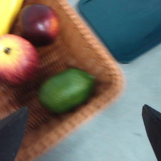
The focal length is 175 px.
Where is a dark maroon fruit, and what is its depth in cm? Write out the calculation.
Location: (40, 23)
Endpoints: (39, 4), (40, 45)
Size in the image = sqrt((40 - 39)^2 + (45 - 4)^2) = 41 px
True size: about 6.7 cm
Distance from the camera = focal length * true size / size in the image = 175 * 6.7 / 41 = 28.6 cm
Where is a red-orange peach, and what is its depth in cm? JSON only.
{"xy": [11, 57], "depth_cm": 24.5}
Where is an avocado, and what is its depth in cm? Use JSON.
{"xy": [65, 90], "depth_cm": 24.4}
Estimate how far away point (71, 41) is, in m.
0.310
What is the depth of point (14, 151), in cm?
10.4
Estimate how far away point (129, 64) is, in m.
0.326
